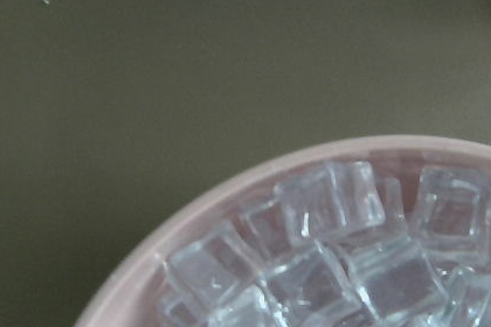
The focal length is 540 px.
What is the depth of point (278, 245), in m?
0.179
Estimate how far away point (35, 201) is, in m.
0.230
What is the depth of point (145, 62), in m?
0.235
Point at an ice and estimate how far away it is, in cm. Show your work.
Position in the image: (310, 291)
Edge pixels: (290, 258), (331, 326)
Span in the image = √((331 − 290)² + (326 − 258)²) = 79 px
Physical span ≈ 2.8 cm
Distance = focal length × physical span / span in the image = 540 × 2.8 / 79 = 19.1 cm
